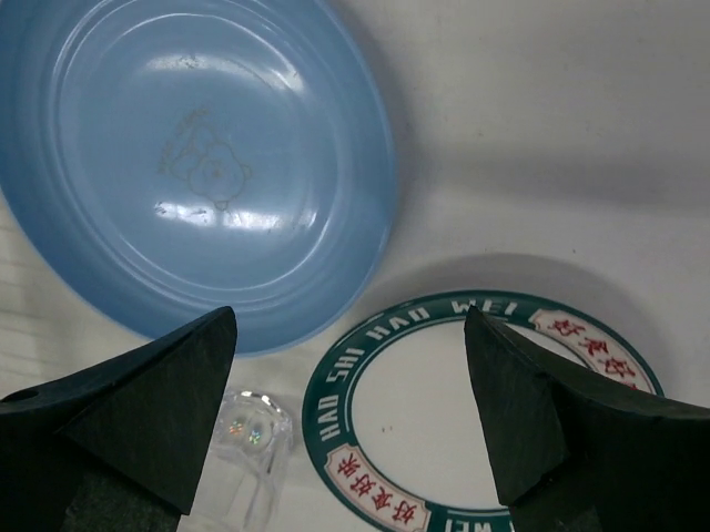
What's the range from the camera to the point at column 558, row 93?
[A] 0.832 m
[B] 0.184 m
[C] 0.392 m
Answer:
B
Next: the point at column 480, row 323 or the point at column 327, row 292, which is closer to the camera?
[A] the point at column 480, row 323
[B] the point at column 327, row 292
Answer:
A
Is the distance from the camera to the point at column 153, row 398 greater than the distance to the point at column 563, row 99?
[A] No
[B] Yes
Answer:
A
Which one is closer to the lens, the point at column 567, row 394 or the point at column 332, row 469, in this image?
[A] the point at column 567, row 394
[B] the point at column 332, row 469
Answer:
A
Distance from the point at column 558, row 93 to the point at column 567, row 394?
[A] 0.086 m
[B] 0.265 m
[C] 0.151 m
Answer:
C
